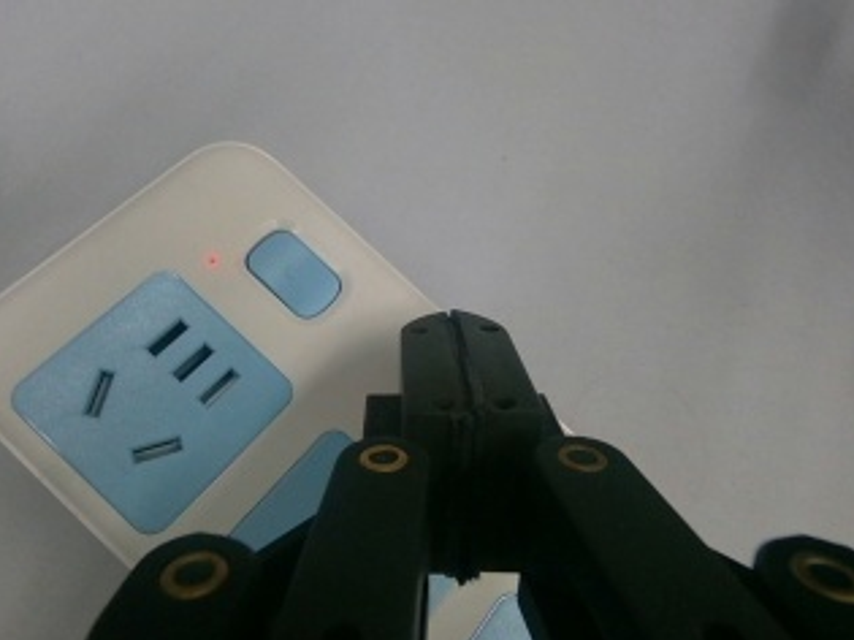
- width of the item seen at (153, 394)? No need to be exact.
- About 0.03 m
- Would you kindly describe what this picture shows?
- A black robotic gripper with its jaws closed is positioned over a white and blue power strip on a plain grey surface.
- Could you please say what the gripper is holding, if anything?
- Nothing; its jaws are closed
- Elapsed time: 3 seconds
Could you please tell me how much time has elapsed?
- 3 seconds
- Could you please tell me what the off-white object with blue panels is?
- A power strip
